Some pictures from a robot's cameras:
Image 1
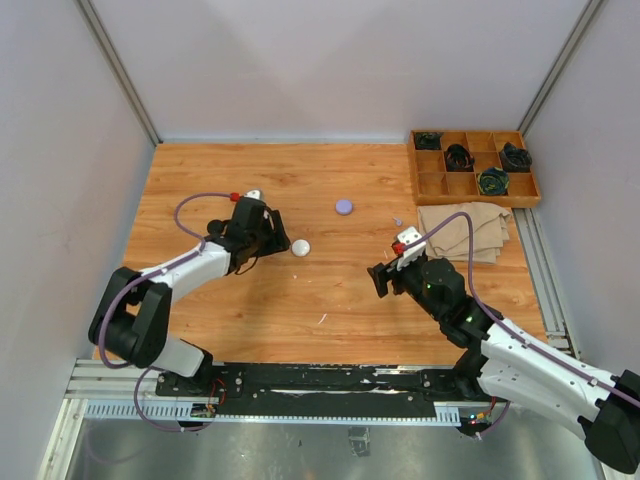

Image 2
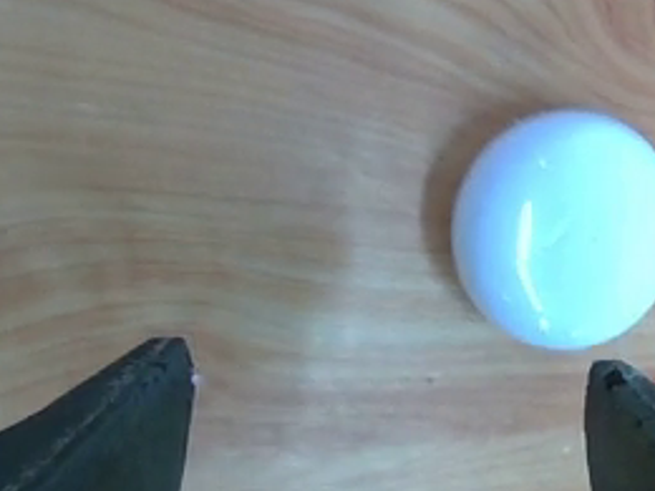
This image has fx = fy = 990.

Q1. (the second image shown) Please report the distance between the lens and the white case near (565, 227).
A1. Approximately 7.6 in

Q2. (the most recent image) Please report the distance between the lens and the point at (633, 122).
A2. Approximately 8.5 in

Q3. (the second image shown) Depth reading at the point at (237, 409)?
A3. Approximately 7.9 in

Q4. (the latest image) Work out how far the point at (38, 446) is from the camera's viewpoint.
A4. Approximately 4.1 in

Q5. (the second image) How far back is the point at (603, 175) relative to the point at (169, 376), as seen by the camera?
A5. Approximately 1.9 in

